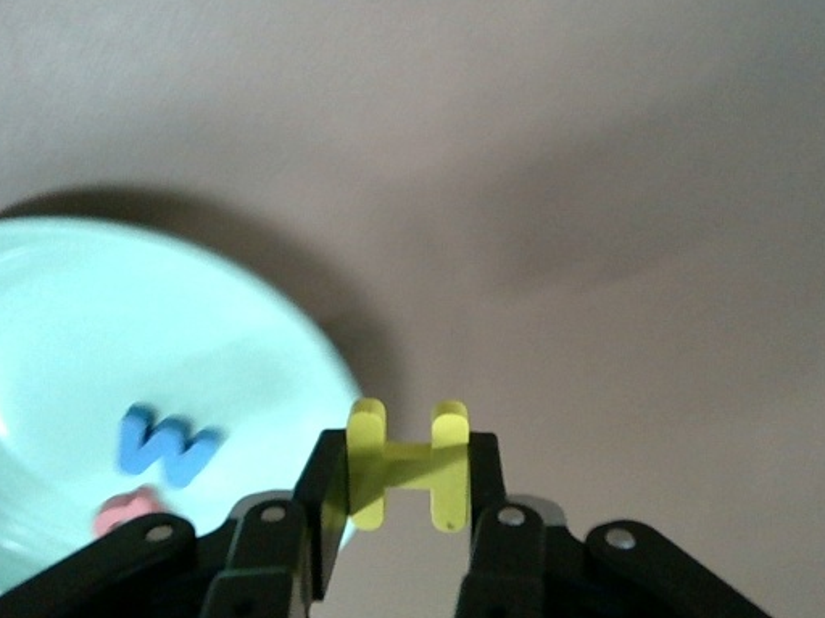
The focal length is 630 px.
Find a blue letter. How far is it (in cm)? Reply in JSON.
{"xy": [169, 448], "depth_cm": 25.4}
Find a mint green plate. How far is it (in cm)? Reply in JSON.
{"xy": [55, 322], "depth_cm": 23.5}
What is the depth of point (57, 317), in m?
0.23
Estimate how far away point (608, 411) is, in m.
0.28
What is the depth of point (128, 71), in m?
0.20
